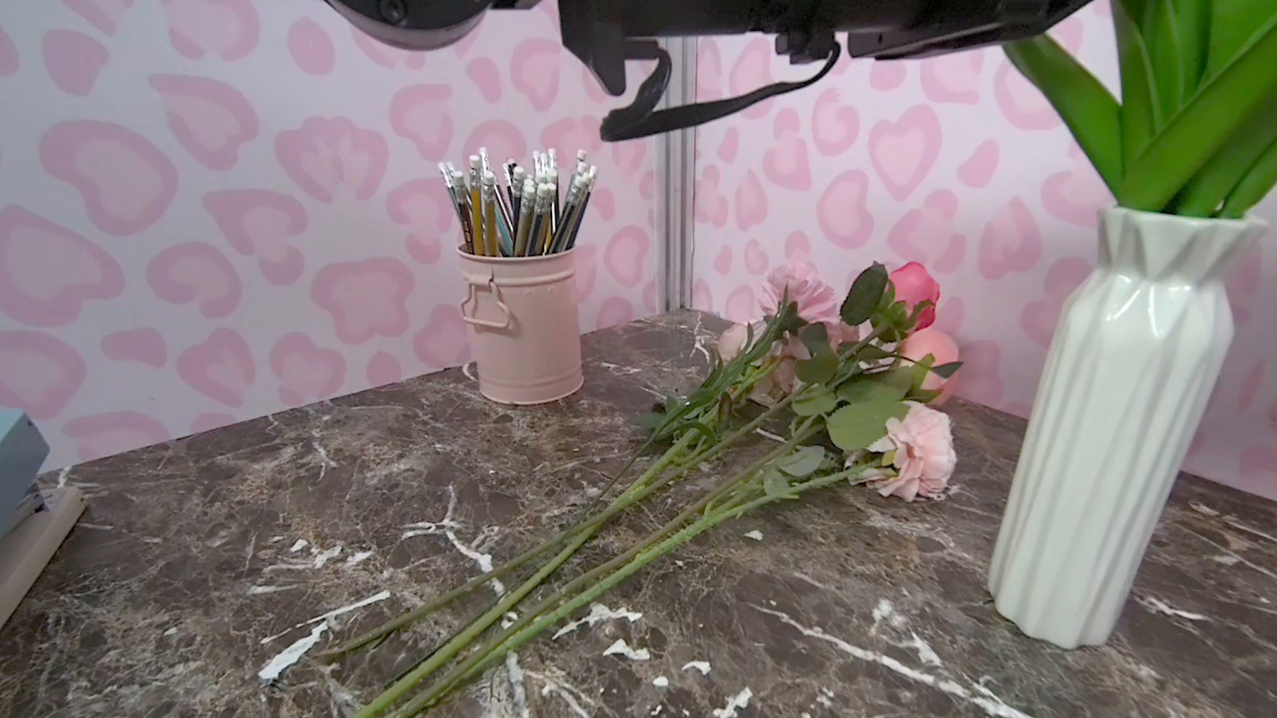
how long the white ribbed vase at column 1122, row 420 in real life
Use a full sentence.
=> In the real world, the longest dimension of the white ribbed vase at column 1122, row 420 is about 17.9 cm.
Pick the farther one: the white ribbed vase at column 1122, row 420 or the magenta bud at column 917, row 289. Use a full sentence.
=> Between the white ribbed vase at column 1122, row 420 and the magenta bud at column 917, row 289, the one lying at greater depth is the magenta bud.
